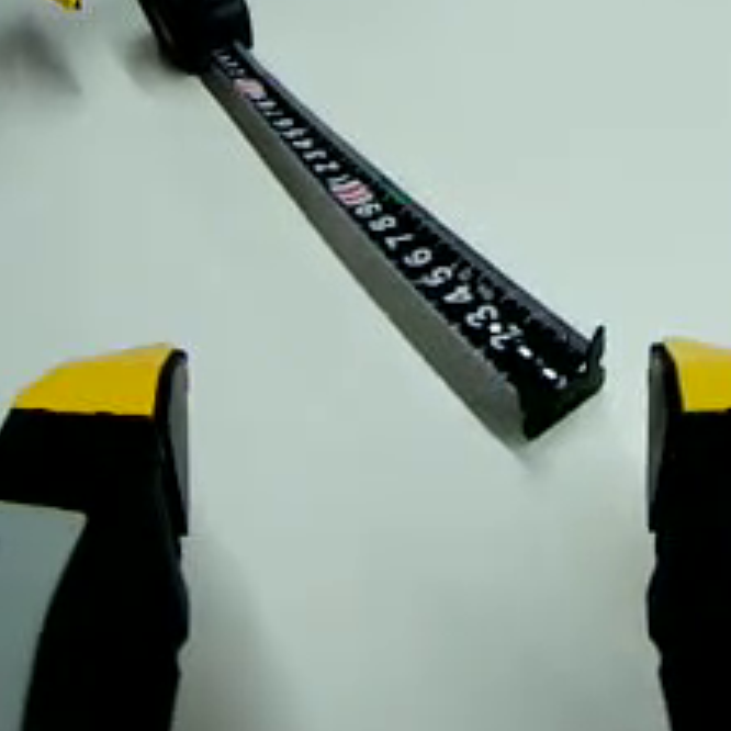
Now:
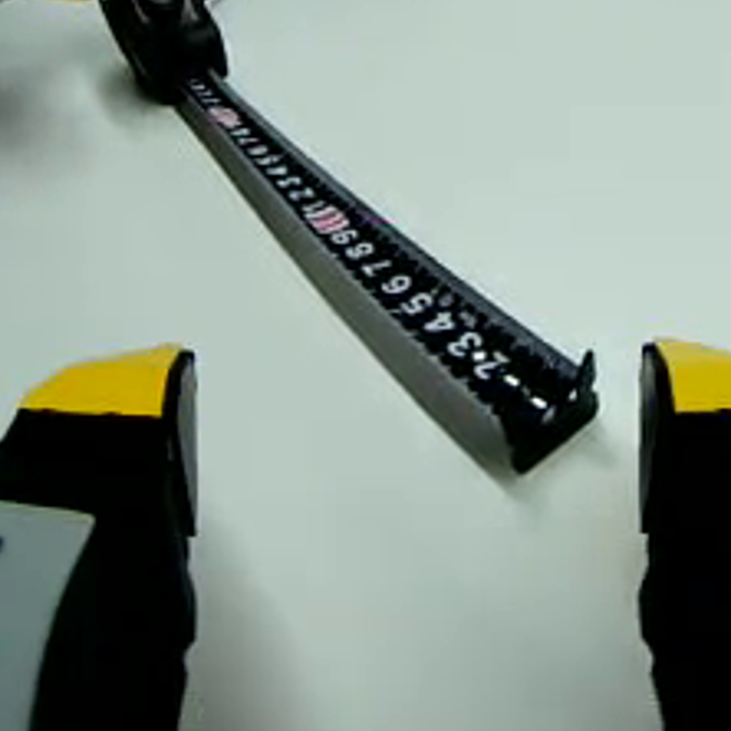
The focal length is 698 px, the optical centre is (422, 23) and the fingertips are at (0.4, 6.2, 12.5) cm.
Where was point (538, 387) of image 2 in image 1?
[550, 359]
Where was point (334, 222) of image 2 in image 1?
[358, 195]
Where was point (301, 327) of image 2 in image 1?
[323, 298]
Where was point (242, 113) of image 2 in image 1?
[267, 85]
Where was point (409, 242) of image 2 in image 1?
[431, 216]
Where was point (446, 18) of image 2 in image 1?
[467, 0]
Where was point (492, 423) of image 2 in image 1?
[506, 391]
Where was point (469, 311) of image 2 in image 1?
[486, 284]
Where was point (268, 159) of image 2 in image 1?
[293, 132]
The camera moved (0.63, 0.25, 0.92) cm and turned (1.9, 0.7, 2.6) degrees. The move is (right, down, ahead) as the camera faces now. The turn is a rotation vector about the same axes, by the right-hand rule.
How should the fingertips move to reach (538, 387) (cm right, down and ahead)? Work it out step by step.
Same point in image 1: (550, 359)
Lens distortion: too large to triangulate
Depth by eye: about 13.2 cm
Right of the camera: about 2.5 cm
Down from the camera: about 7.7 cm
From the fingertips = (right, down, depth) - fingertips = (2.5, 7.7, 13.2) - (0.4, 6.2, 12.5) = (2.1, 1.5, 0.7) cm
Between the fingers? maybe
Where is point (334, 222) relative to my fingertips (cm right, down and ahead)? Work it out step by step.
Same point in image 1: (358, 195)
Lens distortion: too large to triangulate
Depth by eye: about 20.6 cm
Right of the camera: about -2.7 cm
Down from the camera: about 6.1 cm
From the fingertips = (right, down, depth) - fingertips = (-2.7, 6.1, 20.6) - (0.4, 6.2, 12.5) = (-3.1, -0.1, 8.1) cm
Between the fingers? no
